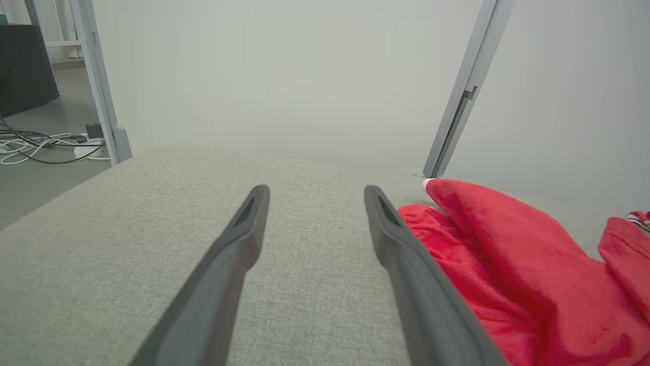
| the garment at (508, 264) z-depth (cm) | 20.2 |
| Euclidean distance the point at (252, 171) to the garment at (508, 264) (cm) | 33.4 |
| Euclidean distance the point at (447, 264) to the point at (282, 230) (cm) | 16.4 |
| nearer the camera, the point at (282, 230) or the point at (519, 292) | point at (519, 292) |
| the point at (447, 264) range from camera (cm) | 21.9 |
| the point at (200, 281) range from camera (cm) | 6.3 |
| the point at (418, 126) depth (from camera) (cm) | 68.6 |
